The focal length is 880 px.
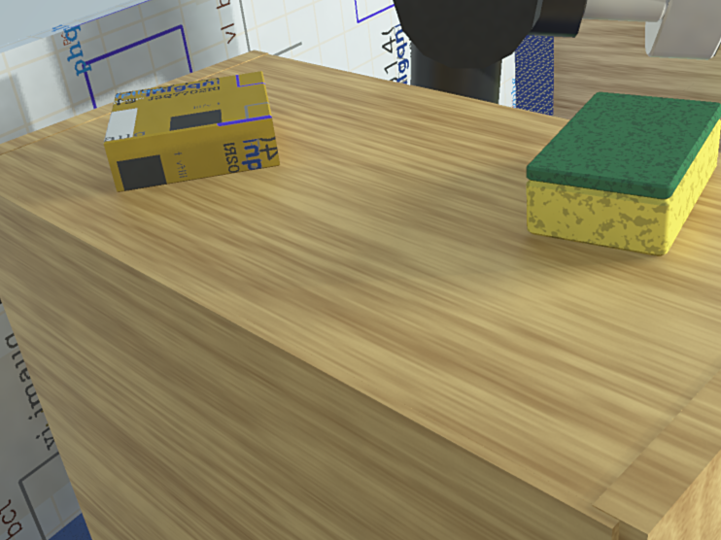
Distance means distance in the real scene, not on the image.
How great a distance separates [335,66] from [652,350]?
766 millimetres

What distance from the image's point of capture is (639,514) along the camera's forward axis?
0.741ft

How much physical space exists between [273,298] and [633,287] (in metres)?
0.132

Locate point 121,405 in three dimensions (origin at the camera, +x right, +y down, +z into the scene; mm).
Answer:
(-123, 70, 458)

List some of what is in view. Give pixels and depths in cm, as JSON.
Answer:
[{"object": "sponge", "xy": [624, 172], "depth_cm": 32.7}, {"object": "box", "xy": [190, 131], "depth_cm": 42.6}]

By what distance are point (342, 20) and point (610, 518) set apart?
838mm

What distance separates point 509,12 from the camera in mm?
583

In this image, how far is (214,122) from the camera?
1.405ft

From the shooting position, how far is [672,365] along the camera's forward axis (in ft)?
0.904

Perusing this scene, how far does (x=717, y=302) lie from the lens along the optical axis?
302mm

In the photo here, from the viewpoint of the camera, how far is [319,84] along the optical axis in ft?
1.785

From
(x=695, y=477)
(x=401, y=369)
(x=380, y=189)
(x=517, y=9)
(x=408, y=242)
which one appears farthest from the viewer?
(x=517, y=9)

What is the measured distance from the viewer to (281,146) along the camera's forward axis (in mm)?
465

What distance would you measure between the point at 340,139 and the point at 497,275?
0.531ft

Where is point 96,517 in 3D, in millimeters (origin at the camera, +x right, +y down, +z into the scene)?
(-179, 168, 601)

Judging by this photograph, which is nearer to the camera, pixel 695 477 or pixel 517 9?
pixel 695 477

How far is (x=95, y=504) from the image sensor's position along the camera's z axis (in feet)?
1.927

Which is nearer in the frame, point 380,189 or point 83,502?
point 380,189
